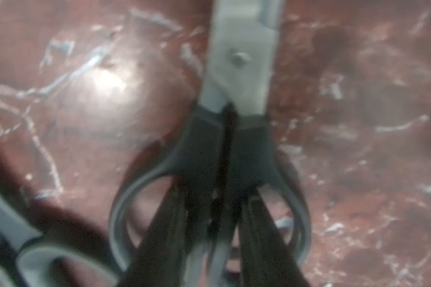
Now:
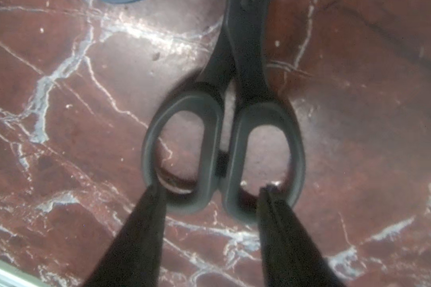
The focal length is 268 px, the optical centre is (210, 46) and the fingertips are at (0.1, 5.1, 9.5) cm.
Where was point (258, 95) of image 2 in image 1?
[26, 241]
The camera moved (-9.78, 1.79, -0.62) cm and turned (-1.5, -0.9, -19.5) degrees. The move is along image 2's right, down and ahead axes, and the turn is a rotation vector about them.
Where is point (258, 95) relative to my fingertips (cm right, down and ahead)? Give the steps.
Match in image 1: (26, 241)
Lens distortion: small
Without the rotation = (26, 241) rotated by (1.5, 0.9, 19.5) degrees = (-17, 159)
Disparity in x = -17 - 258 = -275 px
Pixels from centre = -17 - 210 = -227 px
Depth = (focal length * move right - pixels from centre * move ahead) / disparity = (268 * (-9.78) - (-227) * (-0.62)) / (-275) = (-2621.04 - 140.74) / (-275) = -2761.78 / (-275) = 10.0 cm
Right of the camera = (x - centre x) * depth / focal length = (258 - 210) * 10.0 / 268 = 1.8 cm
Down from the camera = (y - centre y) * depth / focal length = (95 - 46) * 10.0 / 268 = 1.8 cm
Offset = (right, down, depth) - fingertips = (1.8, 1.8, 10.0) - (0.1, 5.1, 9.5) = (1.7, -3.3, 0.5) cm
If I closed now, would that point be between the fingertips? no
